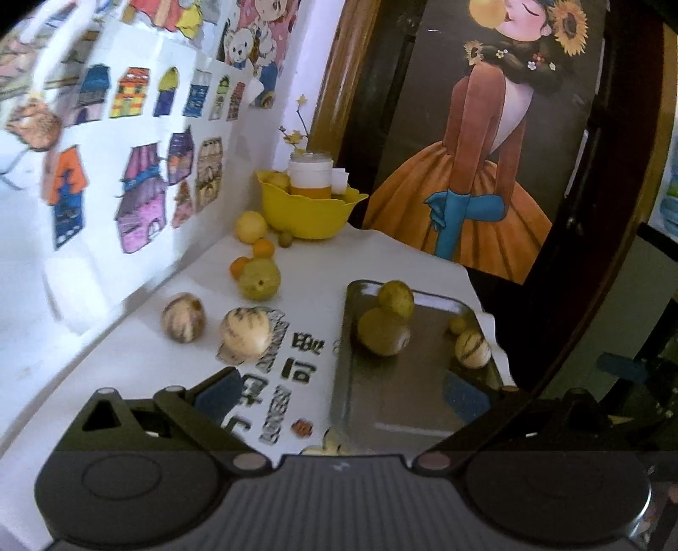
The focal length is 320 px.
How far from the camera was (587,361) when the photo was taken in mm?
697

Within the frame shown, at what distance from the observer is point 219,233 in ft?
1.621

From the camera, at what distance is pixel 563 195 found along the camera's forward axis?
789mm

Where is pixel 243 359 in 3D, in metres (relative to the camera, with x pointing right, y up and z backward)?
(-0.100, -0.067, -0.305)

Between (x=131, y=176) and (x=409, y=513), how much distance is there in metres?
0.324

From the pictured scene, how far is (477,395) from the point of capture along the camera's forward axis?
10.5cm

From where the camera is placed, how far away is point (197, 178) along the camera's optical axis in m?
0.358

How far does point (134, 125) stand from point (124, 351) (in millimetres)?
217

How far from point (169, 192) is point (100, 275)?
129 millimetres

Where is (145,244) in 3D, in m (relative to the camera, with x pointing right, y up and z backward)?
(-0.214, 0.054, -0.293)

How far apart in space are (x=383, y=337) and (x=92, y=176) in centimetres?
33.5

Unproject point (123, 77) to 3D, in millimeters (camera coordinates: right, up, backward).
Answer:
(-178, 177, -162)

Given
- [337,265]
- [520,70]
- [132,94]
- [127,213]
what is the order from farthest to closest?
[520,70]
[337,265]
[127,213]
[132,94]

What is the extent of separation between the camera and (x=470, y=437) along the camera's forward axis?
6.7cm

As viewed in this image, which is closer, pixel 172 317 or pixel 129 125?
pixel 129 125

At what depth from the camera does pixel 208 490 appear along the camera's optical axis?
4.6 cm

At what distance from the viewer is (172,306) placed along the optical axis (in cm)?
28.2

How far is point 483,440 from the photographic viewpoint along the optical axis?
2.50 inches

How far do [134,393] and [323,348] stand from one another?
209 mm

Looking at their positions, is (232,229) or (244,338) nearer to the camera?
(244,338)

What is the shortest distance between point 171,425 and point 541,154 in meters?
1.045

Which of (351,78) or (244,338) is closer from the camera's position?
(244,338)

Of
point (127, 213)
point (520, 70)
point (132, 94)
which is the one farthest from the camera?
point (520, 70)
